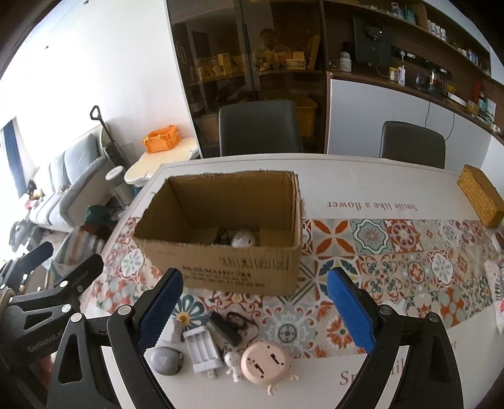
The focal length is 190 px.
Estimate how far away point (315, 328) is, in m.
0.267
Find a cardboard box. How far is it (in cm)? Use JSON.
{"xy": [175, 230], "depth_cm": 36.5}
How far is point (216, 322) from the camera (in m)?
0.268
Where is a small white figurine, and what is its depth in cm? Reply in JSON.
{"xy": [231, 358], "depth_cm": 22.7}
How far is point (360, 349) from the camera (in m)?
0.225
